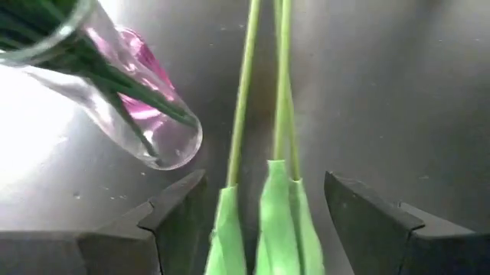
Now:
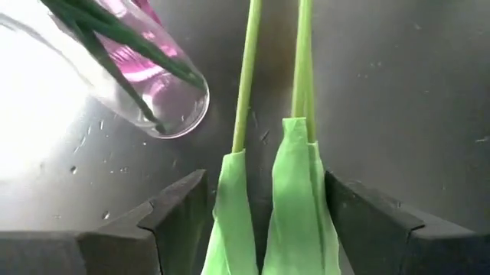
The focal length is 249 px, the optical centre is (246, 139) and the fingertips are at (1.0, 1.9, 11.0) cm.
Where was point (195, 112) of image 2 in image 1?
[189, 148]
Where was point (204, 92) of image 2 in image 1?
[196, 131]
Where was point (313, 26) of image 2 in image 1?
[293, 78]
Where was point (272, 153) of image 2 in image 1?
[258, 186]
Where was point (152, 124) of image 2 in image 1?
[152, 159]
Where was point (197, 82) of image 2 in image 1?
[191, 123]
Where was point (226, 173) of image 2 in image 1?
[222, 203]
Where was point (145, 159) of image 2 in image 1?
[143, 187]
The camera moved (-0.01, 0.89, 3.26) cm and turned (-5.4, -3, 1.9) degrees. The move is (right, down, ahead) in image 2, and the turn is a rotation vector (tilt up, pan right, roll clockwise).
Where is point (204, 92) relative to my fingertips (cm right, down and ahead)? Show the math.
In image 1: (196, 131)
Lens distortion: small
Corrected for the turn = (196, 131) rotated by (5.4, 3, -1.9) degrees = (209, 109)
Parallax in y = 109 - 92 = 17 px
Pixels from centre = 109 - 139 = -30 px
Depth = (focal length * move down - pixels from centre * move ahead) / parallax = (249 * 0.89 - (-30) * 3.26) / 17 = (221.61 - (-97.8)) / 17 = 319.41 / 17 = 18.8 cm
Right of the camera = (x - centre x) * depth / focal length = (204 - 246) * 18.8 / 249 = -3.2 cm
Down from the camera = (y - centre y) * depth / focal length = (92 - 139) * 18.8 / 249 = -3.5 cm
From the fingertips = (right, down, depth) - fingertips = (-3.2, -3.5, 18.8) - (1.0, 1.9, 11.0) = (-4.2, -5.4, 7.8) cm
Would the fingertips close on that exact spot? no
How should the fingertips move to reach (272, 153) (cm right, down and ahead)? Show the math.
In image 1: (258, 186)
Lens distortion: small
Corrected for the turn = (258, 186) rotated by (5.4, 3, -1.9) degrees = (272, 162)
Parallax in y = 162 - 153 = 9 px, too small to triangulate
Depth by eye ~ 17.2 cm
Right of the camera = (x - centre x) * depth / focal length = (272 - 246) * 17.2 / 249 = 1.8 cm
Down from the camera = (y - centre y) * depth / focal length = (153 - 139) * 17.2 / 249 = 1.0 cm
From the fingertips = (right, down, depth) - fingertips = (1.8, 1.0, 17.2) - (1.0, 1.9, 11.0) = (0.8, -0.9, 6.2) cm
Would the fingertips close on that exact spot? no
